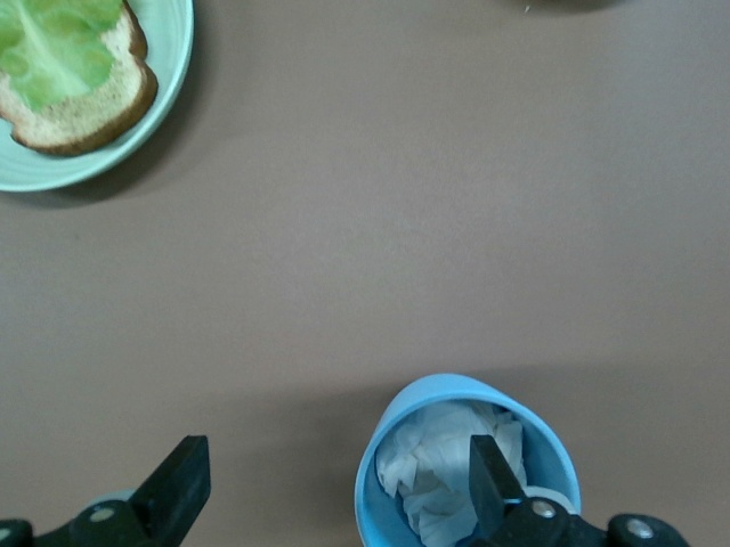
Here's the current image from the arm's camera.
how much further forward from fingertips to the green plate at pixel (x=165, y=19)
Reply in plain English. 13.0 centimeters more.
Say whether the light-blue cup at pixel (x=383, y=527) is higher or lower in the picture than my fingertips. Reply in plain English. In the picture, the light-blue cup at pixel (x=383, y=527) appears lower than the fingertips.
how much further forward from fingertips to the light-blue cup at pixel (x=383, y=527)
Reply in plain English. 1.8 centimeters more.
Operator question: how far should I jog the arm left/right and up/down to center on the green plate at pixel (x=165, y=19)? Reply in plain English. The move is 11.7 centimeters to the left and 21.4 centimeters up.
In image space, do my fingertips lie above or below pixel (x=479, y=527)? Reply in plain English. In the image, the fingertips are above pixel (x=479, y=527).
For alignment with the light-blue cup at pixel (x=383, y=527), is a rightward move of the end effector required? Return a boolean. True
